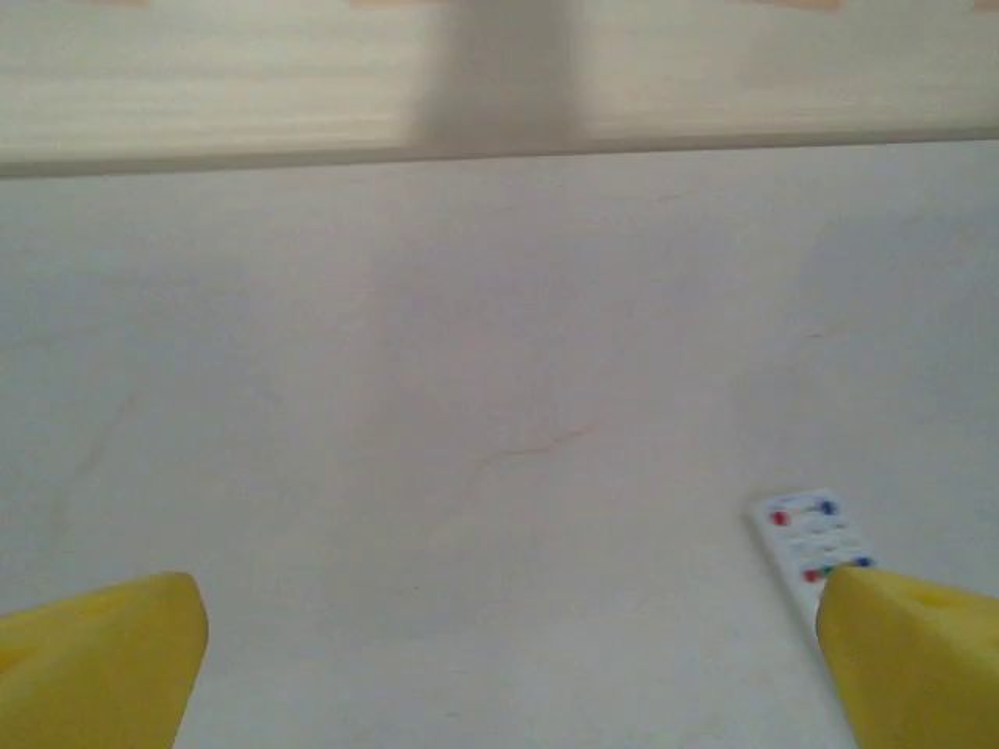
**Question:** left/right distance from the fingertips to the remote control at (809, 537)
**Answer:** right by 6.7 in

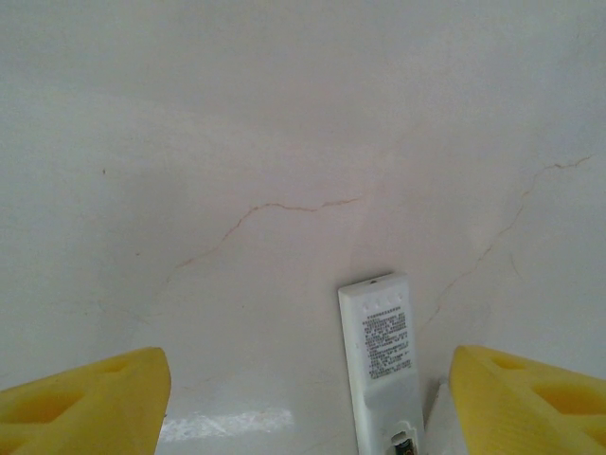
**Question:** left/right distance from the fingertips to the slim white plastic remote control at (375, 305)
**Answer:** right by 1.7 in

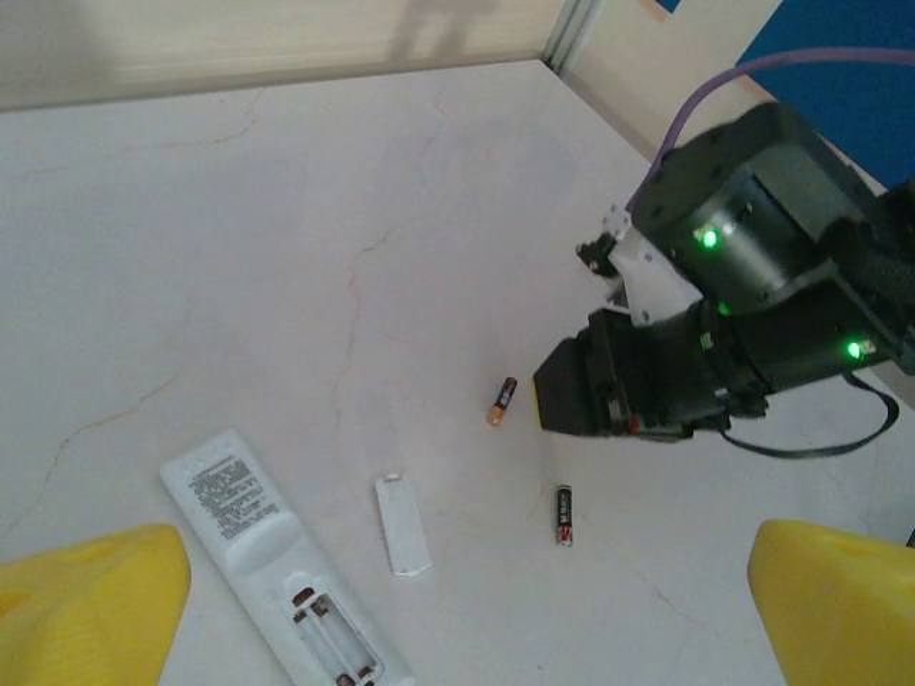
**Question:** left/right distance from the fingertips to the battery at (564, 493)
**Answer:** right by 2.8 in

